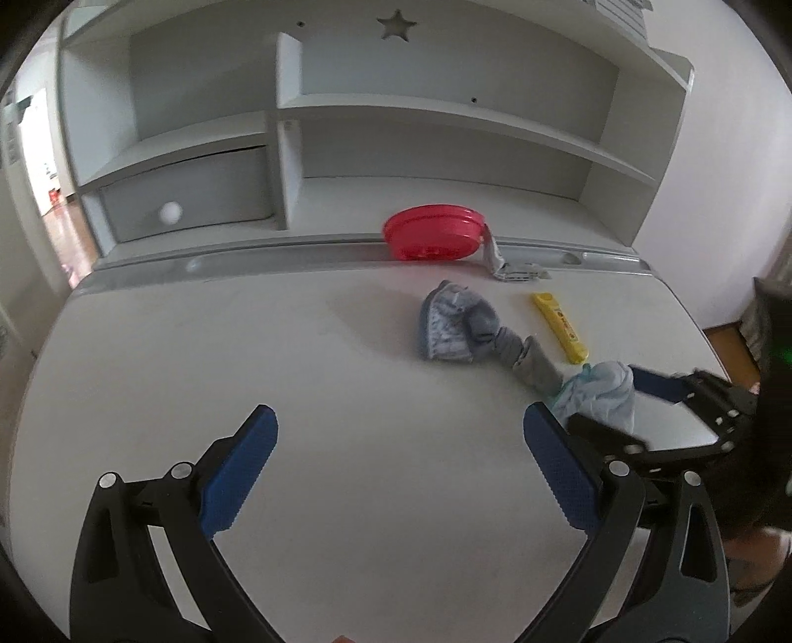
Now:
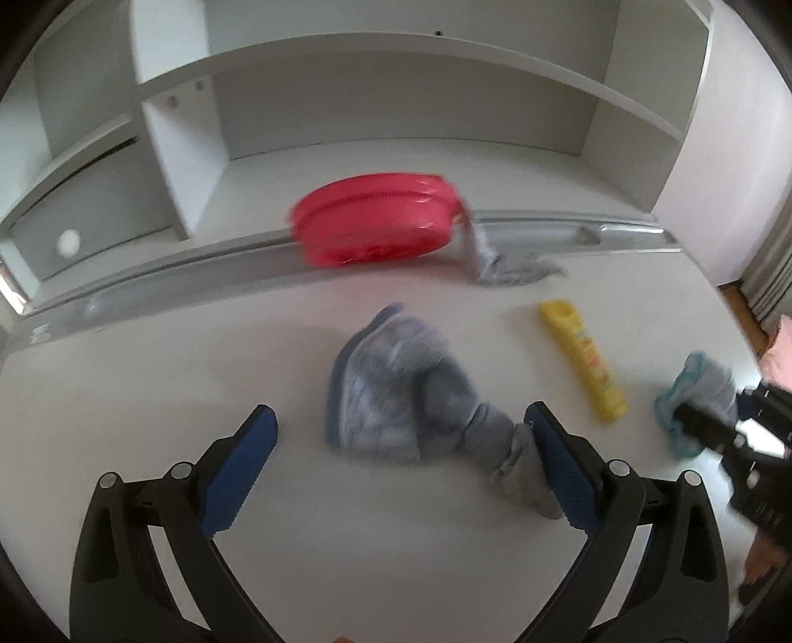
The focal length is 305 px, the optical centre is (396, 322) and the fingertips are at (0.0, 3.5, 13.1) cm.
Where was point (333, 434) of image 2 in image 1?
[424, 342]
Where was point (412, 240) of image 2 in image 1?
[456, 247]
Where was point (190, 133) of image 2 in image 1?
[292, 152]
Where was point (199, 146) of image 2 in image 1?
[294, 163]
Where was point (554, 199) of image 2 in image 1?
[550, 232]
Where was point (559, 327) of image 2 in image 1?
[544, 306]
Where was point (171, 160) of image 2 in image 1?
[286, 169]
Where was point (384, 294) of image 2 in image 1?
[437, 277]
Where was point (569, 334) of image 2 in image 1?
[550, 309]
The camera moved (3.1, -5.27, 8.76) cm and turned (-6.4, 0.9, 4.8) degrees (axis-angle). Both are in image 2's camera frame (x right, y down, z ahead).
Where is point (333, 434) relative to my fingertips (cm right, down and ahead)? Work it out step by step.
Match in image 1: (424, 342)
Lens distortion: small
Without the rotation = (424, 342) rotated by (6.4, -0.9, -4.8) degrees = (419, 306)
Disparity in y = 306 - 434 = -128 px
Pixels from centre = 306 - 322 = -16 px
Depth = (focal length * move down - pixels from centre * move ahead) / disparity = (305 * (-5.27) - (-16) * 8.76) / (-128) = (-1607.35 - (-140.16)) / (-128) = -1467.19 / (-128) = 11.5 cm
Right of the camera ≈ -2.5 cm
Down from the camera ≈ 4.5 cm
Offset = (right, down, depth) - fingertips = (-2.5, 4.5, 11.5) - (0.0, 3.5, 13.1) = (-2.5, 1.0, -1.6) cm
Between the fingers? maybe
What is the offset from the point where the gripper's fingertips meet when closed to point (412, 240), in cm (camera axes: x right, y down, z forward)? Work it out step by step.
Match in image 1: (456, 247)
Lens distortion: too large to triangulate
Depth ≈ 14.2 cm
Right of the camera = (x - centre x) * depth / focal length = (412 - 396) * 14.2 / 305 = 0.7 cm
Down from the camera = (y - centre y) * depth / focal length = (240 - 322) * 14.2 / 305 = -3.8 cm
Offset = (right, down, depth) - fingertips = (0.7, -3.8, 14.2) - (0.0, 3.5, 13.1) = (0.7, -7.3, 1.1) cm
Between the fingers? no
